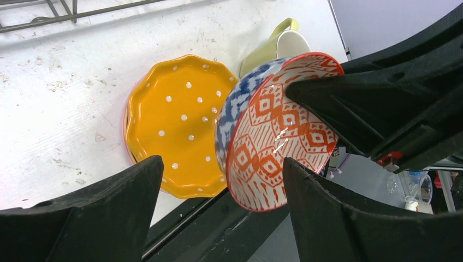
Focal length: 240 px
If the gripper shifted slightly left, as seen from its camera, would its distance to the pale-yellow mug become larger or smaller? Larger.
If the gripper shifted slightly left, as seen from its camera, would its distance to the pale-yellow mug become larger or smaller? Larger.
